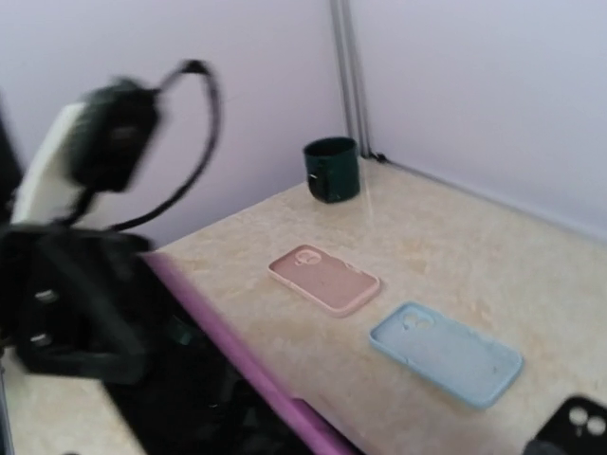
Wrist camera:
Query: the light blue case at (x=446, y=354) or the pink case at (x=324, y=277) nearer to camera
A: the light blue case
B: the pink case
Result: A
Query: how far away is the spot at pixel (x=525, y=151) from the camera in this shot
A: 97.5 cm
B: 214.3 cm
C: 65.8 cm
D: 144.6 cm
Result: C
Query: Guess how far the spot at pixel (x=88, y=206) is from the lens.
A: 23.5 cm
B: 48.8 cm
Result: A
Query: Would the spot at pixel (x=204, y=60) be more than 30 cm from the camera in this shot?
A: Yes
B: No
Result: A
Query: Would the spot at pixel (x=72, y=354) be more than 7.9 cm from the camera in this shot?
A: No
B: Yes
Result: B
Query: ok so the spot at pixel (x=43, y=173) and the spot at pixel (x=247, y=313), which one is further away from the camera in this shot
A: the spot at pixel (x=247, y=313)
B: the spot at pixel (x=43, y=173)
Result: A
